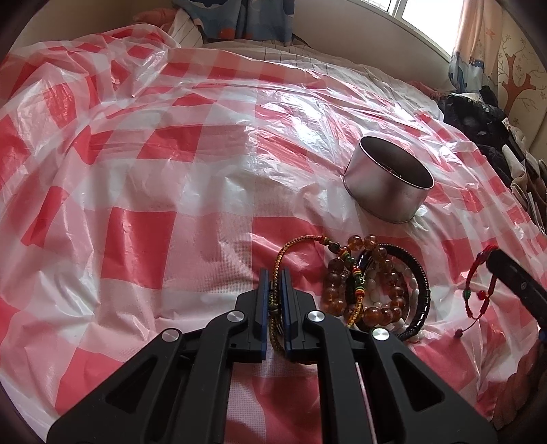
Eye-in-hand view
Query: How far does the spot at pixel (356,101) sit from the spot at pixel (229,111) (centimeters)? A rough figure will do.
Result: Approximately 37 centimeters
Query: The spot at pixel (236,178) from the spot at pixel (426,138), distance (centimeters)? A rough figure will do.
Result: Approximately 48 centimeters
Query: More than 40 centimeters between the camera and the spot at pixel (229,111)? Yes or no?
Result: No
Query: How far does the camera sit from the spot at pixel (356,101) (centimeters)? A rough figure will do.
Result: Approximately 43 centimeters
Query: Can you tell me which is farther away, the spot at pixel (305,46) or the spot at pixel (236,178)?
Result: The spot at pixel (305,46)
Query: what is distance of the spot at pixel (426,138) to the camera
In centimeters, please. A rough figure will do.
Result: Approximately 38 centimeters
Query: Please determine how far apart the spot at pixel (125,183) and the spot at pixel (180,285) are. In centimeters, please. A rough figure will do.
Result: Approximately 10 centimeters
